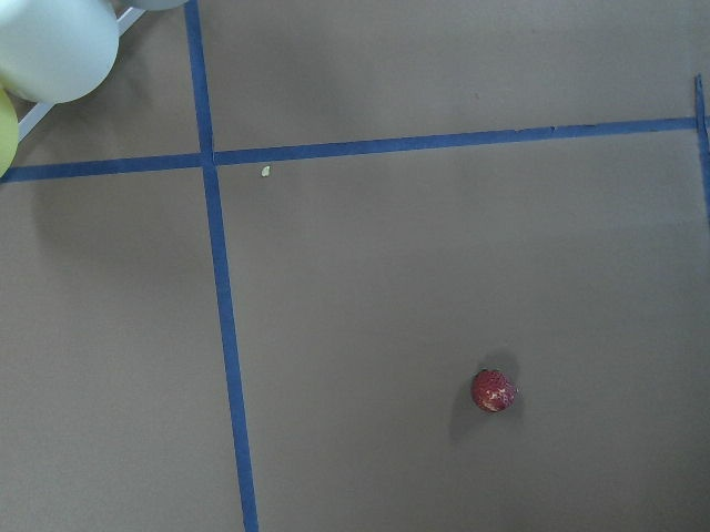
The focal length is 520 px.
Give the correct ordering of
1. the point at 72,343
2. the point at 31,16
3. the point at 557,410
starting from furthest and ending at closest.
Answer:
the point at 557,410 > the point at 72,343 > the point at 31,16

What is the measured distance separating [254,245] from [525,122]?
23.0cm

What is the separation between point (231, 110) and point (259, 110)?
0.064 feet

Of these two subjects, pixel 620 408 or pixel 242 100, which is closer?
pixel 242 100

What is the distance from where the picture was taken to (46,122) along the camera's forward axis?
1.141 feet

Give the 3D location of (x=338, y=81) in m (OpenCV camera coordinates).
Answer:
(-0.012, -0.139, 0.381)

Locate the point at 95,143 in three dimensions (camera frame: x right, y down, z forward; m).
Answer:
(-0.178, -0.086, 0.353)

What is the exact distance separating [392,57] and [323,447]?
0.294 meters

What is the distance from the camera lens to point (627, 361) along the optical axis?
416 millimetres

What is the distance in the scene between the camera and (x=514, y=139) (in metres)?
0.402

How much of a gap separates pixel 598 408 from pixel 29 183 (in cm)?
45.1

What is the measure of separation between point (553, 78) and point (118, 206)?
34.2 cm

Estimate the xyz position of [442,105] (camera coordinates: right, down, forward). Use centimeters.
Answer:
(6.6, -12.4, 39.3)

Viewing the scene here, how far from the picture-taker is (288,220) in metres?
0.374

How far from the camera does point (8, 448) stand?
13.45 inches

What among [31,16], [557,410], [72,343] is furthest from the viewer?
[557,410]

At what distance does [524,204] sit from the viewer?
40.3 centimetres

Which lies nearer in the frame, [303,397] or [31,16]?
[31,16]

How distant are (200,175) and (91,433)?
0.192 metres

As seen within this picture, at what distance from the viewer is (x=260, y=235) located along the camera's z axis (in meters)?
0.370

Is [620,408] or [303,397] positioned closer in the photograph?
[303,397]

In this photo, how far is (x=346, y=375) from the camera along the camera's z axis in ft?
1.245

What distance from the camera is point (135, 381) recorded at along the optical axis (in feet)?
1.166
